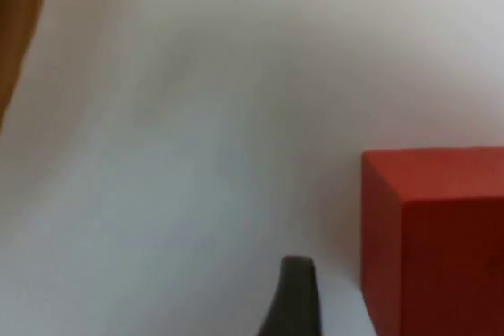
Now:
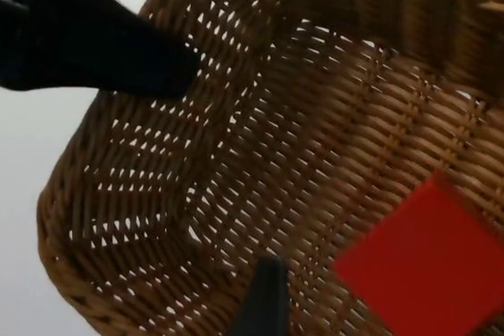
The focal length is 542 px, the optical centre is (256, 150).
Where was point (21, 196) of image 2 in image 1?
out of view
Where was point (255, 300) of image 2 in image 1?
on the gripper
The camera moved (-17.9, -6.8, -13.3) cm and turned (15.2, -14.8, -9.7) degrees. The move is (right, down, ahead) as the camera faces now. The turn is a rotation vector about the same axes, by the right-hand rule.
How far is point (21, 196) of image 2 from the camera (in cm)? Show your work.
Match in image 1: out of view, so can't triangulate
Depth by eye ~ 41.3 cm
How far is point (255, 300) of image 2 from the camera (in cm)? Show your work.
Match in image 1: it moves with the camera, so can't triangulate
Depth by eye ~ 9.5 cm
